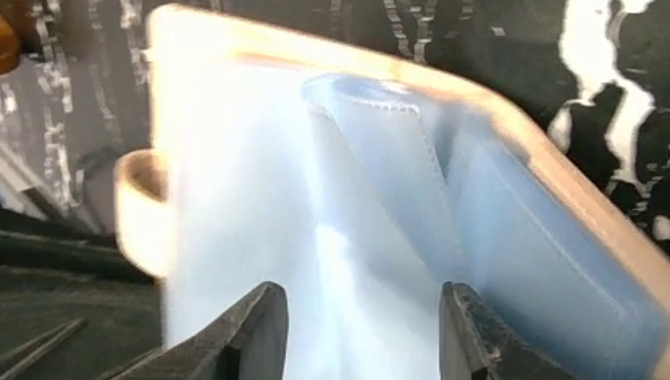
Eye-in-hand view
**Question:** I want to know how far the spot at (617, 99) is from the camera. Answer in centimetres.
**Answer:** The depth is 12.4 cm.

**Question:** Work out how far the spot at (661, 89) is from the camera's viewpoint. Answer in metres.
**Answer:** The spot at (661, 89) sits about 0.117 m away.

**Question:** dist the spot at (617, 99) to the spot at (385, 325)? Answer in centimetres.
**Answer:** Best guess: 7.3 cm.

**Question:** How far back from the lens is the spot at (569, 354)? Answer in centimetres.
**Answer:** Looks like 12.7 cm.

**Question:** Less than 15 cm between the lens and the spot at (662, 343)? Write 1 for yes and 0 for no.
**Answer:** 1

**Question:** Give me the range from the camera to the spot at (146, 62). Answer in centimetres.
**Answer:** The spot at (146, 62) sits about 28.5 cm away.

